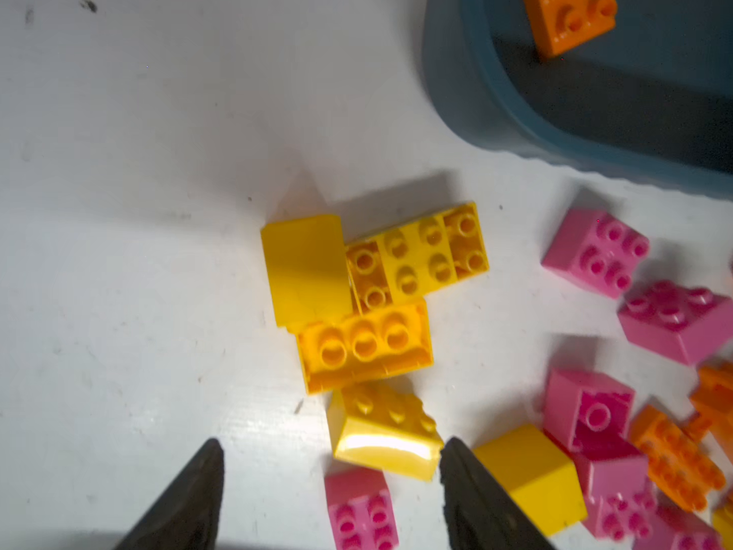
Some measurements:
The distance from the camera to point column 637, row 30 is 6.9 in.
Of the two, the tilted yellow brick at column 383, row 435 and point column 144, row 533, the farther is the tilted yellow brick at column 383, row 435.
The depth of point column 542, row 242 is 7.4 in.
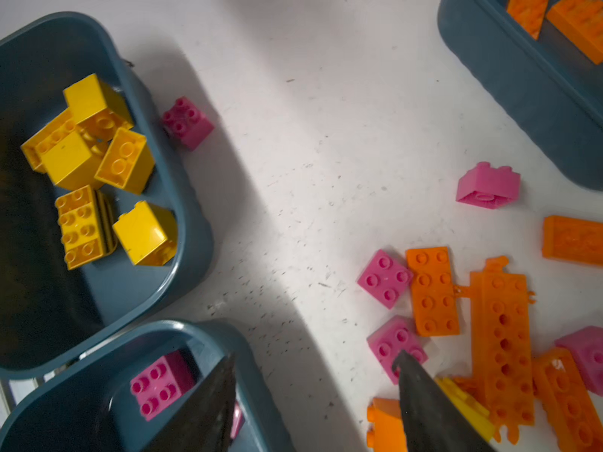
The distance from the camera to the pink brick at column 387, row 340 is 7.3 in.
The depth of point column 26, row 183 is 10.3 in.
